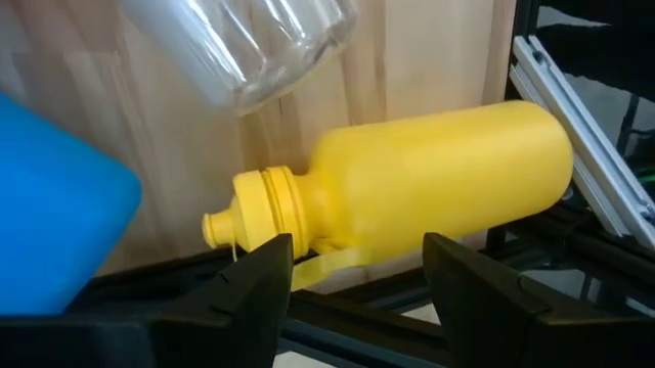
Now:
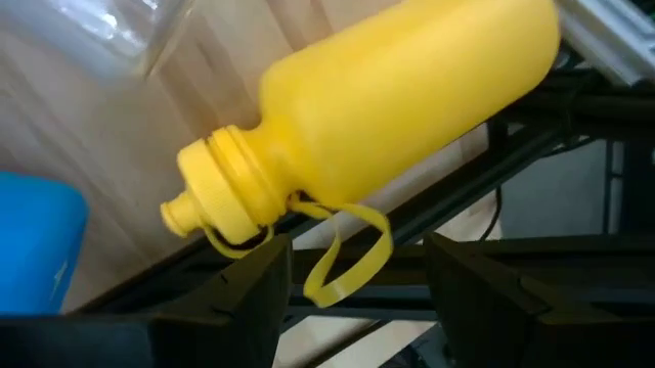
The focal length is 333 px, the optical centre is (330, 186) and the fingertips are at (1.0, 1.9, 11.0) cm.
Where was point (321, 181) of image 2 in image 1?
[347, 234]
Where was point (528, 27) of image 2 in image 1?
[549, 163]
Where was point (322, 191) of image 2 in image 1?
[344, 243]
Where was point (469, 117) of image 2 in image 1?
[482, 222]
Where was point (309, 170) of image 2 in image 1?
[341, 221]
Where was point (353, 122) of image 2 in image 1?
[390, 195]
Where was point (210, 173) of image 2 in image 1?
[260, 200]
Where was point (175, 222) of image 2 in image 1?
[212, 234]
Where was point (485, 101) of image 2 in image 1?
[499, 210]
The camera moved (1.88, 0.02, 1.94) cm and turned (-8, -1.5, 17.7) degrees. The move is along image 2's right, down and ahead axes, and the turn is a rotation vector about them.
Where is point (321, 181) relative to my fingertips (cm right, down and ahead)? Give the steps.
Same point in image 1: (347, 234)
Lens distortion: small
With the camera's turn undone = (347, 234) rotated by (8, 1.5, -17.7) degrees = (362, 179)
Disparity in x = 362 - 321 = 41 px
Pixels from centre = 362 - 330 = 32 px
Depth = (focal length * move right - pixels from centre * move ahead) / disparity = (333 * 1.88 - 32 * 1.94) / 41 = (626.04 - 62.08) / 41 = 563.96 / 41 = 13.8 cm
Right of the camera = (x - centre x) * depth / focal length = (321 - 330) * 13.8 / 333 = -0.4 cm
Down from the camera = (y - centre y) * depth / focal length = (181 - 186) * 13.8 / 333 = -0.2 cm
From the fingertips = (right, down, depth) - fingertips = (-0.4, -0.2, 13.8) - (1.0, 1.9, 11.0) = (-1.4, -2.1, 2.8) cm
Would closing now pinch that exact spot? no
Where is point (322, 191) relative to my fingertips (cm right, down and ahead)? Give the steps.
Same point in image 1: (344, 243)
Lens distortion: small
With the camera's turn undone = (344, 243) rotated by (8, 1.5, -17.7) degrees = (362, 189)
Disparity in x = 362 - 322 = 40 px
Pixels from centre = 362 - 330 = 32 px
Depth = (focal length * move right - pixels from centre * move ahead) / disparity = (333 * 1.88 - 32 * 1.94) / 40 = (626.04 - 62.08) / 40 = 563.96 / 40 = 14.1 cm
Right of the camera = (x - centre x) * depth / focal length = (322 - 330) * 14.1 / 333 = -0.3 cm
Down from the camera = (y - centre y) * depth / focal length = (191 - 186) * 14.1 / 333 = 0.2 cm
From the fingertips = (right, down, depth) - fingertips = (-0.3, 0.2, 14.1) - (1.0, 1.9, 11.0) = (-1.3, -1.7, 3.1) cm
Would closing now pinch that exact spot? no
